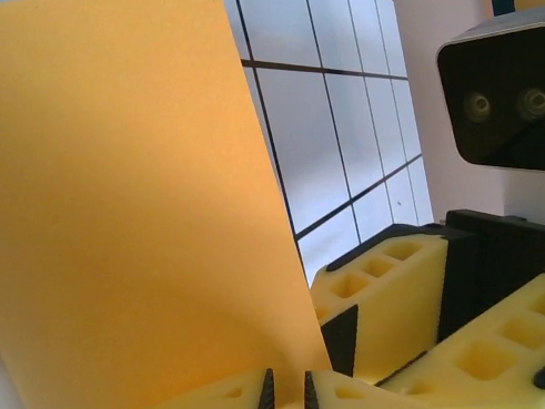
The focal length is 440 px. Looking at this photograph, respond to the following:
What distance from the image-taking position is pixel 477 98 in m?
0.13

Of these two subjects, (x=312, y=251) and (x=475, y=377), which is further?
(x=312, y=251)

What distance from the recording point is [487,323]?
9.9 cm

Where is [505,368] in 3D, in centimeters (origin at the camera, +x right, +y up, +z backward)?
(4.9, -3.4, -8.8)

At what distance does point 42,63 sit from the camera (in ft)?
0.26

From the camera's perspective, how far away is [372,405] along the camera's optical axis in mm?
71

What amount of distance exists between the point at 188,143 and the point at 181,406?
0.05m

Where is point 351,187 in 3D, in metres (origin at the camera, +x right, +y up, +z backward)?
(0.062, 0.013, -0.344)

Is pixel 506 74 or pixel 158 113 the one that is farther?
pixel 506 74

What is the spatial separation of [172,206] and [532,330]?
8.3 cm

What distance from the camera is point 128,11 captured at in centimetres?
8.4

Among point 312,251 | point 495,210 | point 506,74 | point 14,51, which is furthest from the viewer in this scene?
point 495,210

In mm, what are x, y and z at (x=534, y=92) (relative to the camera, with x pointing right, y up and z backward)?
(72, 31, -120)

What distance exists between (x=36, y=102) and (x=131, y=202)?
0.02m

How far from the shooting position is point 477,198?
62.0cm

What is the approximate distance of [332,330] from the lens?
0.12 m

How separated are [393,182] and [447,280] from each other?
321 mm

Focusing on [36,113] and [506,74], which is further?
[506,74]

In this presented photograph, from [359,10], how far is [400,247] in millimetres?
353

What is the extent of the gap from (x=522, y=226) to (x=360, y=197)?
0.22 m

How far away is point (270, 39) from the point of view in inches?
10.40

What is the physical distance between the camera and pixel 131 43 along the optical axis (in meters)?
0.08

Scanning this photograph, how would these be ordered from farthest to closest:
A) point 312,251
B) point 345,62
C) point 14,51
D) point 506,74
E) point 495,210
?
point 495,210
point 345,62
point 312,251
point 506,74
point 14,51
